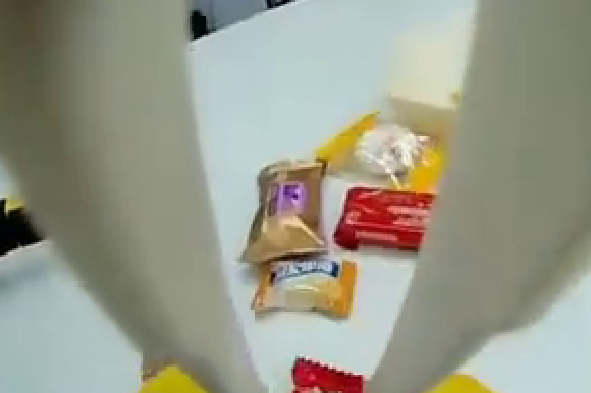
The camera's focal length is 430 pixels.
what length is the yellow packet at column 294, row 284
It's about 3.9 cm long.
